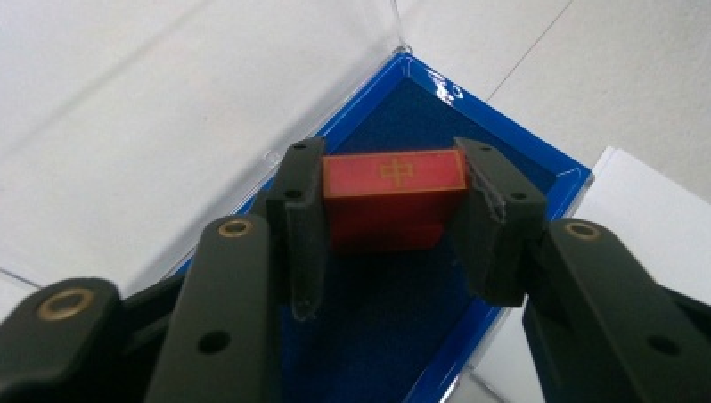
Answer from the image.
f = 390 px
- the red block at (391, 202) distance from the surface at (394, 180): 0.5 cm
- distance from camera to the surface at (139, 159): 15.1 cm
- depth order the surface at (590, 280) vs the surface at (287, 81) - farther: The surface at (287, 81)
